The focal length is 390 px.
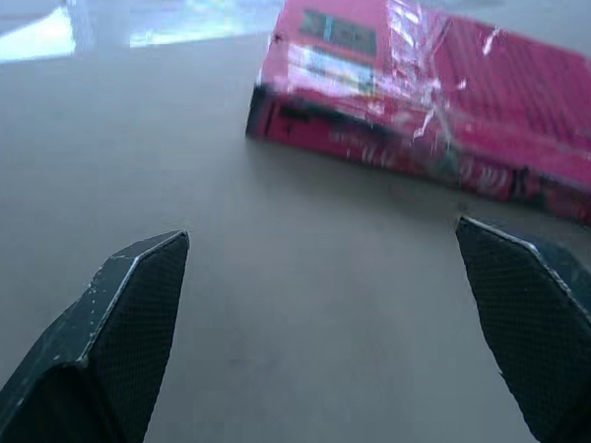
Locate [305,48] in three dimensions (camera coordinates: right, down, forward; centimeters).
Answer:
(0.6, -9.5, 21.2)

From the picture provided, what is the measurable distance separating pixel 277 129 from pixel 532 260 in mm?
148

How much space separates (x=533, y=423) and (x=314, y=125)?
0.15 meters

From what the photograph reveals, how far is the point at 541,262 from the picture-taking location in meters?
0.07

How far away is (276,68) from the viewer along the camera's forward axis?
19.3 centimetres

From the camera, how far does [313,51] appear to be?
0.696 ft

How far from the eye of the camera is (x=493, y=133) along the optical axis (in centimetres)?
21.1

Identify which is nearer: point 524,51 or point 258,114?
point 258,114

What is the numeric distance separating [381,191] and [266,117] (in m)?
0.07

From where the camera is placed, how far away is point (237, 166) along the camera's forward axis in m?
0.19

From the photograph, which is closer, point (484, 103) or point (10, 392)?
point (10, 392)

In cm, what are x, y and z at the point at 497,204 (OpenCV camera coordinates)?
(11.5, -1.0, 22.2)

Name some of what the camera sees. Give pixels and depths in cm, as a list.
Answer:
- pink book (435,99): 21.4 cm

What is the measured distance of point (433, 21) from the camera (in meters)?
0.28

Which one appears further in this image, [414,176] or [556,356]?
[414,176]

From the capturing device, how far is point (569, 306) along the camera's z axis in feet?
0.20

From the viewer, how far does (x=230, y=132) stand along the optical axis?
0.20 metres

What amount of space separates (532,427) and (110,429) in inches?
2.87
